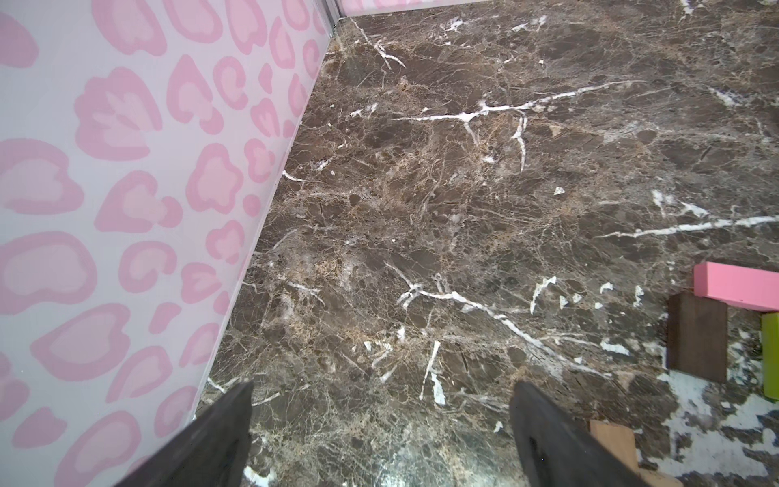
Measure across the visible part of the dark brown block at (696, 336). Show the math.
True size ≈ 5.9 cm
Endpoints: (696, 375), (698, 297)
Apparent size = √((698 - 696)² + (375 - 297)²) = 78 px
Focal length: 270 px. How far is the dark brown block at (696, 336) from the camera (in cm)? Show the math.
Depth = focal length · true size / apparent size = 270 · 5.9 / 78 = 20.4 cm
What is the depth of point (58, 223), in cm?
24.3
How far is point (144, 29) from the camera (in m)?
0.277
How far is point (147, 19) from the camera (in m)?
0.277
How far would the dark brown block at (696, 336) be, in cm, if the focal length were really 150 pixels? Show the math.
Depth = focal length · true size / apparent size = 150 · 5.9 / 78 = 11.3 cm
